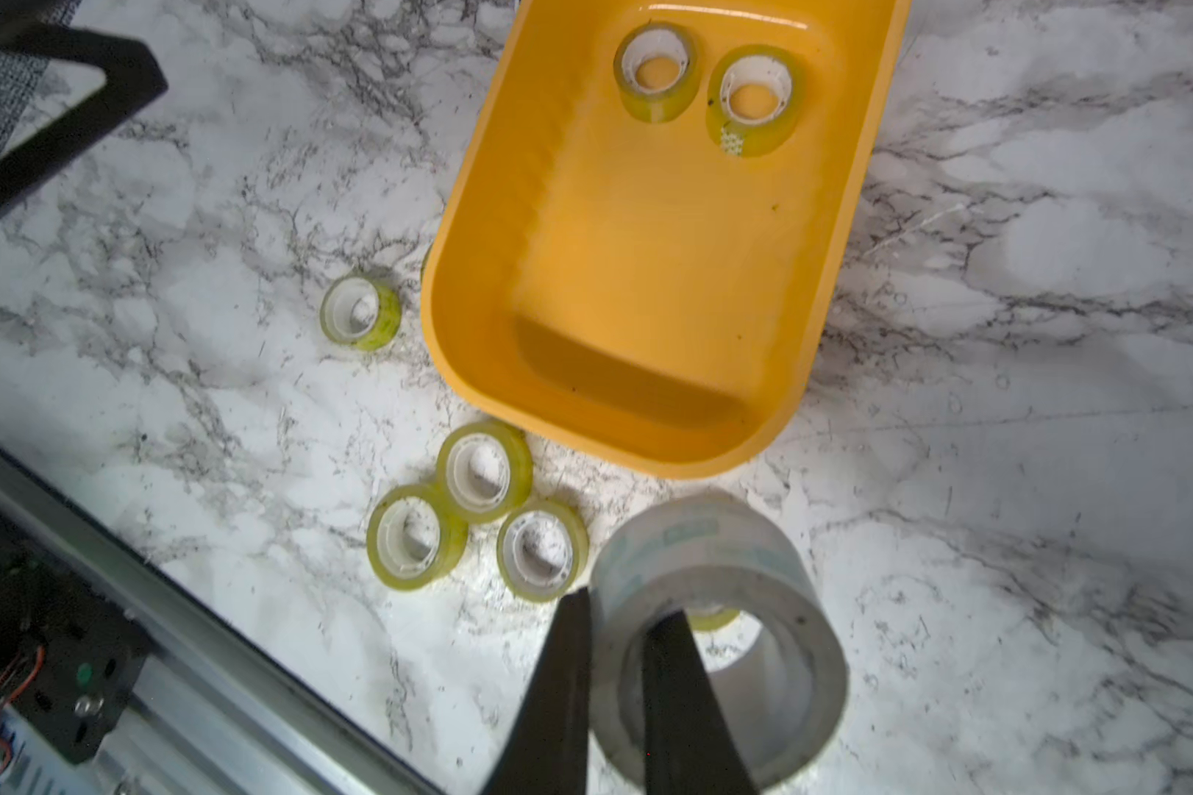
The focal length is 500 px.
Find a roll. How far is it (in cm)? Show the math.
Location: (484, 456)
Edge pixels: (460, 428), (511, 510)
Apparent size = sqrt((511 - 460)^2 + (510 - 428)^2) = 97 px
Physical size ≈ 4.7 cm
Distance from the camera = focal length * physical size / apparent size = 500 * 4.7 / 97 = 24.2 cm
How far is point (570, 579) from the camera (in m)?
0.23
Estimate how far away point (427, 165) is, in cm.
31.1
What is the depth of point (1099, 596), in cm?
20.3
